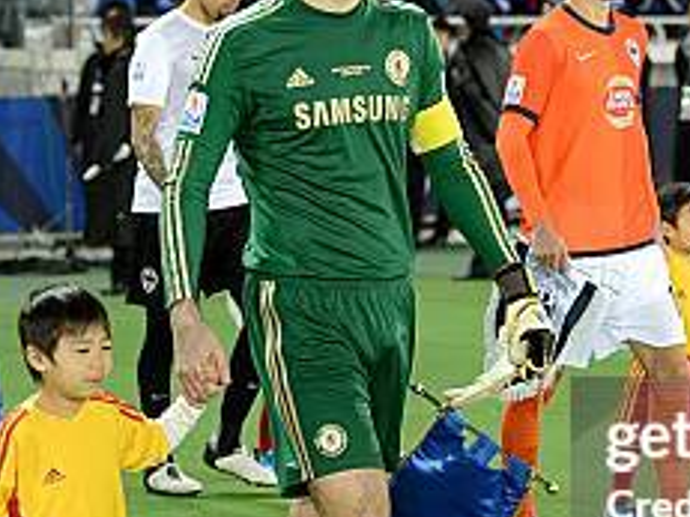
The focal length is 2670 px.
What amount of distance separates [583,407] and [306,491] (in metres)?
5.16

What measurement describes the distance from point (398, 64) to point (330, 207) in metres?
0.38

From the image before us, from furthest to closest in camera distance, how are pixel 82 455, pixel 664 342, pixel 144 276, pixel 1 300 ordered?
pixel 1 300, pixel 144 276, pixel 664 342, pixel 82 455

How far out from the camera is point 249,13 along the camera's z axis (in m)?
6.32

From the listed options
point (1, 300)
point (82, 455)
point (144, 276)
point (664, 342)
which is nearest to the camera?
point (82, 455)

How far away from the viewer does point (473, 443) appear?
652cm

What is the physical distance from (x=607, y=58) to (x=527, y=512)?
169 centimetres

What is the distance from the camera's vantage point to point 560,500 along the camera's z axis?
36.1 feet

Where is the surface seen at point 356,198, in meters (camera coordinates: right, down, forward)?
(0.03, -0.14, 6.30)

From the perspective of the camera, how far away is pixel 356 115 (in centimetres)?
630

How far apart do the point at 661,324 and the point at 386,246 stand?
3.22 m

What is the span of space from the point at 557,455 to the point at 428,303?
6.41m

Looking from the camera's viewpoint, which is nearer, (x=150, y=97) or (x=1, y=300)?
(x=150, y=97)

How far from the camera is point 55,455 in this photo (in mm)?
6102

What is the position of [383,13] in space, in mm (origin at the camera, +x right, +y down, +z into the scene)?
(93, -584, 6380)

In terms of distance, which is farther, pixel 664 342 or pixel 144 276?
pixel 144 276

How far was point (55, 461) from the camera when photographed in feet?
20.0

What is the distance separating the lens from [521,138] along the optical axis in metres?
9.40

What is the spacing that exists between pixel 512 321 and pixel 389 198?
16.4 inches

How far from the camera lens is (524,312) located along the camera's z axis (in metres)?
6.35

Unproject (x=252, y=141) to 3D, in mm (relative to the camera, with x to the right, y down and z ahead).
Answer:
(-219, -275, 6328)

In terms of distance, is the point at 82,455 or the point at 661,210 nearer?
the point at 82,455

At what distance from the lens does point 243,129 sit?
633 centimetres
